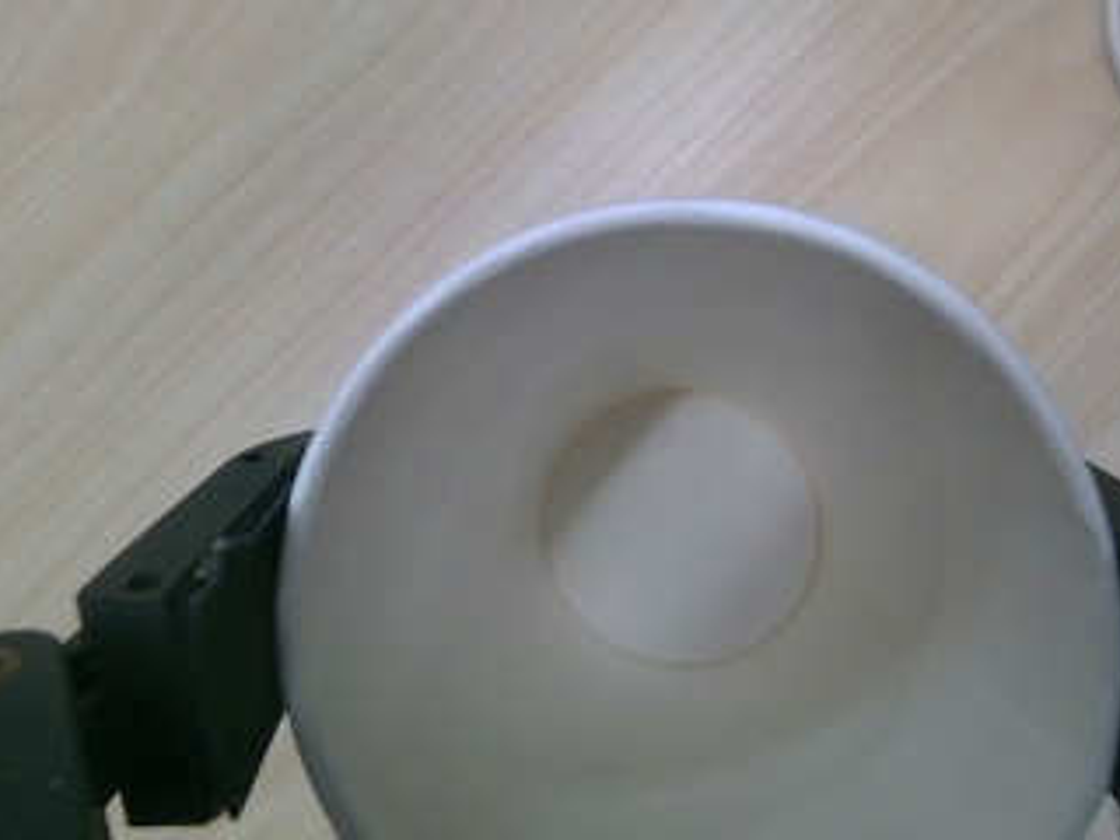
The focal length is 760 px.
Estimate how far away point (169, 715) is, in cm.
6.2
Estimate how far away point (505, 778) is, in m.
0.087
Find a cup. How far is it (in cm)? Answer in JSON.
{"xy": [701, 561], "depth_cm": 12.3}
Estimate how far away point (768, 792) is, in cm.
8.8
